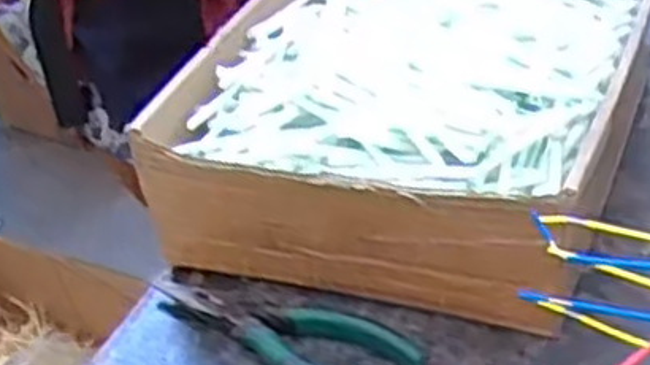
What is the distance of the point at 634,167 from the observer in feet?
2.10

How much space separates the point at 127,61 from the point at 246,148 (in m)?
0.51

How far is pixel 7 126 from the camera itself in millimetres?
1886

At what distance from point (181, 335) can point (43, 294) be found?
626mm

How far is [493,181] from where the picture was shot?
53.2 centimetres

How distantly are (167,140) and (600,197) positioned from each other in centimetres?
25.0

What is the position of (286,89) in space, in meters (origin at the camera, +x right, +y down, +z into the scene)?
(-0.020, -0.051, 0.589)

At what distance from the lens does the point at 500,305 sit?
0.53 metres

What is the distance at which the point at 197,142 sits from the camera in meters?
0.58

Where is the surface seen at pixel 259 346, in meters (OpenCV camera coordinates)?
(-0.033, 0.083, 0.532)

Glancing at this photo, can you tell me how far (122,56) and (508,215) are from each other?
628 millimetres

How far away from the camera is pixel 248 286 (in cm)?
57.8

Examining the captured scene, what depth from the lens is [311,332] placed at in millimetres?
542

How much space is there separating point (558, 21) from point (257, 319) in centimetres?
26.4

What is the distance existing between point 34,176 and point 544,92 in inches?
53.20

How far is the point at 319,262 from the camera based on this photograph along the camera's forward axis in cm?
56.0

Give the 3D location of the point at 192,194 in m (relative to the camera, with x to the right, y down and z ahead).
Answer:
(-0.069, 0.007, 0.564)

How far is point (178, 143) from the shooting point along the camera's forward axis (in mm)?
584
